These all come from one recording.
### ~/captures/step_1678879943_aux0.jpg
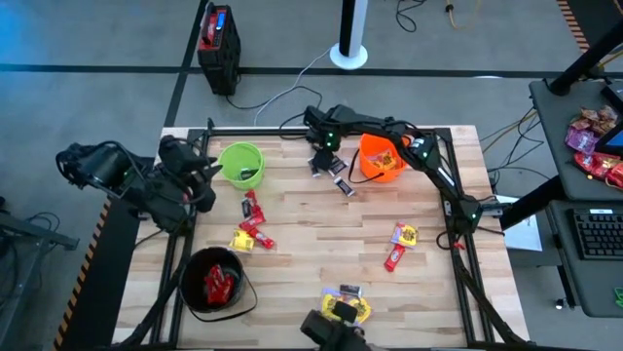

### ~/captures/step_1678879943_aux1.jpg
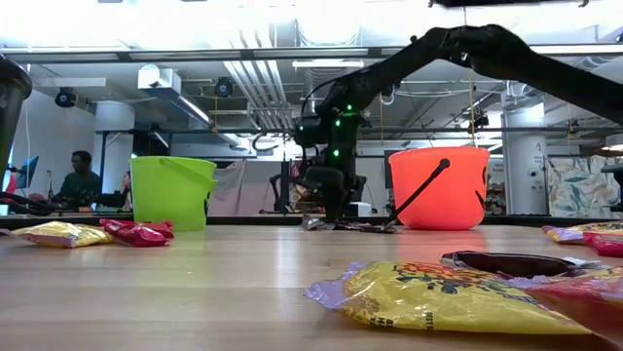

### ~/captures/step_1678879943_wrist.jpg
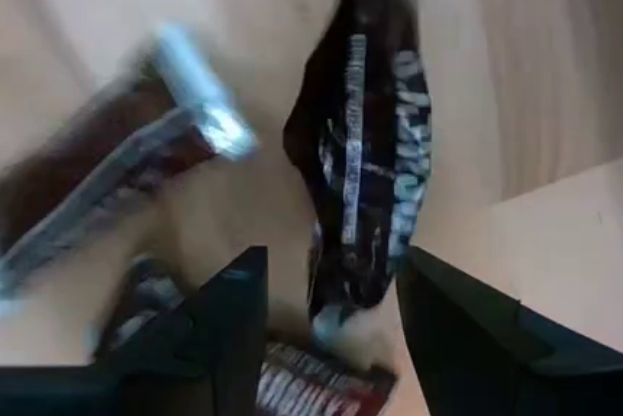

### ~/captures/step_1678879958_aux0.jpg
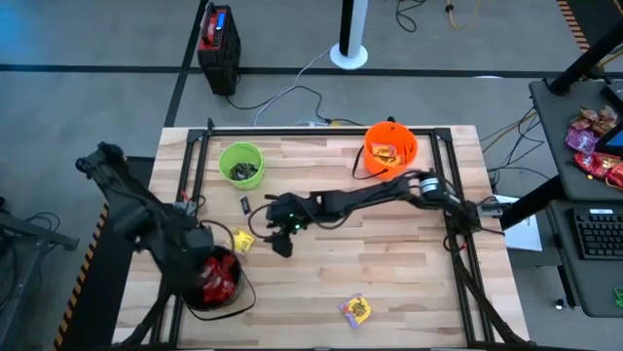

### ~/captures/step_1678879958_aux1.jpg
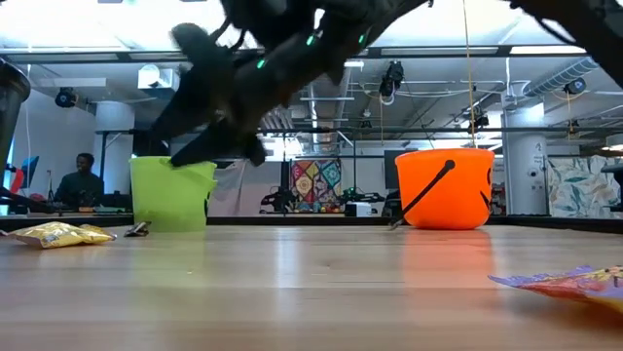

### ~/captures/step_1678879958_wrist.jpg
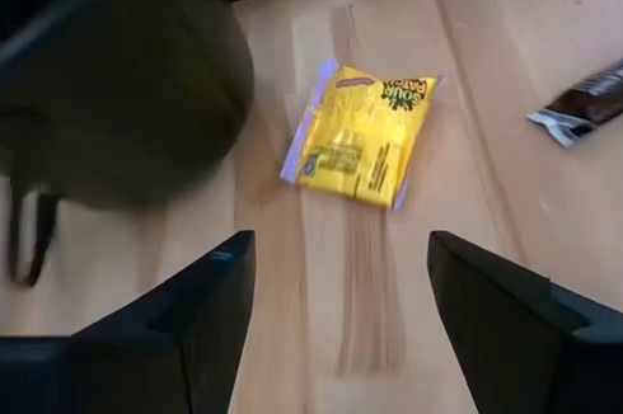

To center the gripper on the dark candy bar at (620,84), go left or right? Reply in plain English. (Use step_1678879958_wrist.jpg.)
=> Right, that's it.
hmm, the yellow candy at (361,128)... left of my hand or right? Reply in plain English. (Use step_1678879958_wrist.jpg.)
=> Right!
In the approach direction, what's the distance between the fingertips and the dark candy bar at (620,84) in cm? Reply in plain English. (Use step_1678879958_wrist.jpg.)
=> That'd be 9.9 cm.
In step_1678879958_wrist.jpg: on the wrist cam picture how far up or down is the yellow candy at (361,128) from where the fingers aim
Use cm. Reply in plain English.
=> You need 0.6 cm up.
